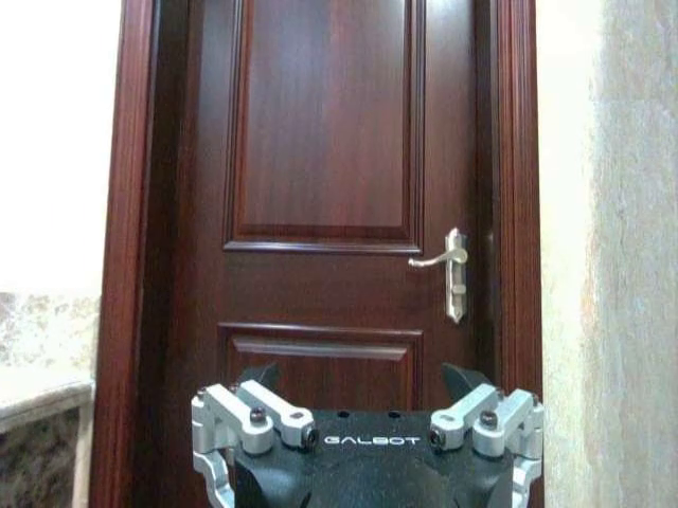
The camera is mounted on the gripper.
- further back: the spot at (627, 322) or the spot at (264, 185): The spot at (264, 185).
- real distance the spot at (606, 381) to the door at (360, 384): 438 millimetres.
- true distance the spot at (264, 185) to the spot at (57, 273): 432 millimetres.
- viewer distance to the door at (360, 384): 721 millimetres.
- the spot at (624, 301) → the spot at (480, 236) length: 250 millimetres.
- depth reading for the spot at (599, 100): 632 millimetres.
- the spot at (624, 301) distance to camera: 597 millimetres.
